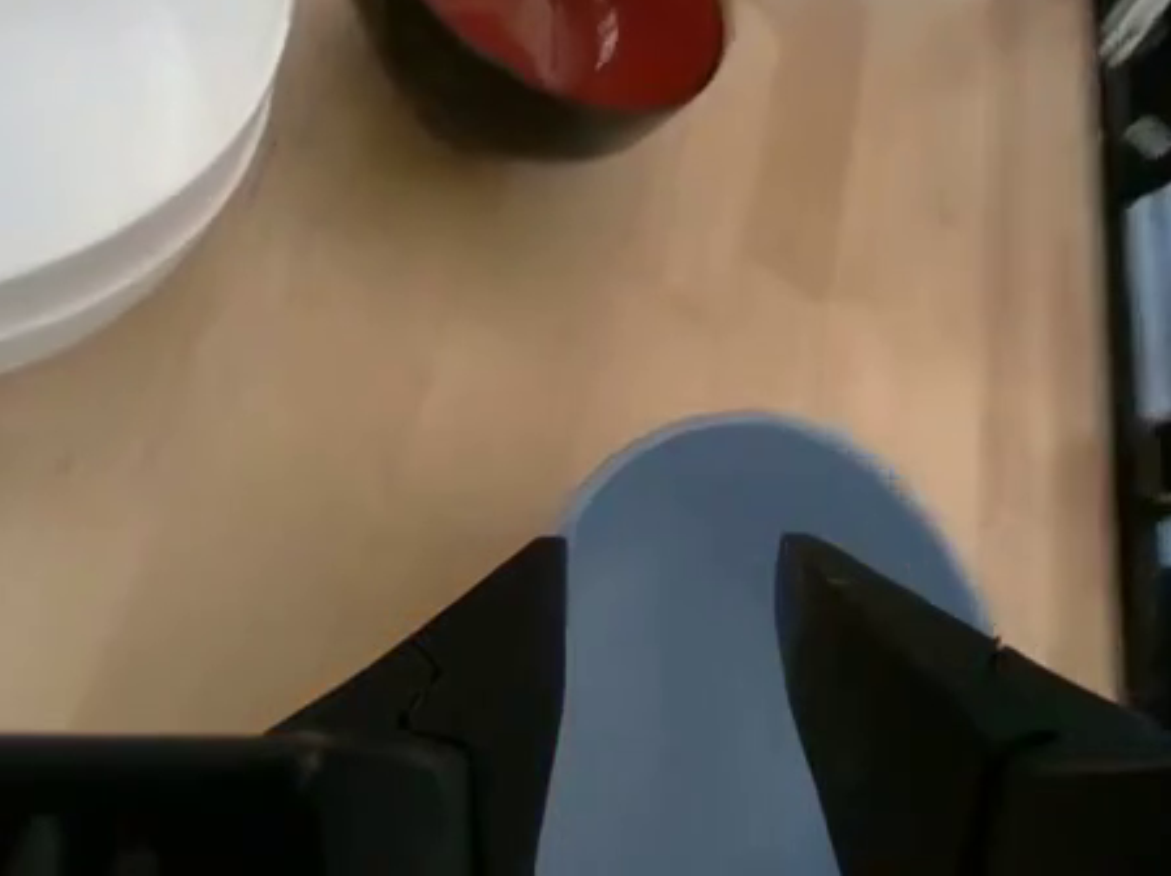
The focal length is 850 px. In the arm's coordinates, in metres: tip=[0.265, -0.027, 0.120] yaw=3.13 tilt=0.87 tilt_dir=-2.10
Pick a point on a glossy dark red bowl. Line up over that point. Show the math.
Glossy dark red bowl: at (551, 37)
Going straight down, the gripper lands at: (368, 654)
Gap right in the image ~ 0.027 m
Gap up in the image ~ 0.182 m
Image right, in the arm's axes = (cos(yaw), sin(yaw)) = (cos(3.13), sin(3.13)) = (-1.000, 0.012)
Image up, in the arm's axes = (-sin(yaw), cos(yaw)) = (-0.012, -1.000)
Move = gap right * image right + gap up * image up = 0.027 * (-1.000, 0.012) + 0.182 * (-0.012, -1.000) = (-0.029, -0.182) m
New position = tip + move = (0.265, -0.027) + (-0.029, -0.182) = (0.236, -0.209) m
Length of the move = sqrt((-0.029)**2 + (-0.182)**2) = 0.184 m
Lined up already (within 0.02 m)? 0.184 >= 0.02, so no
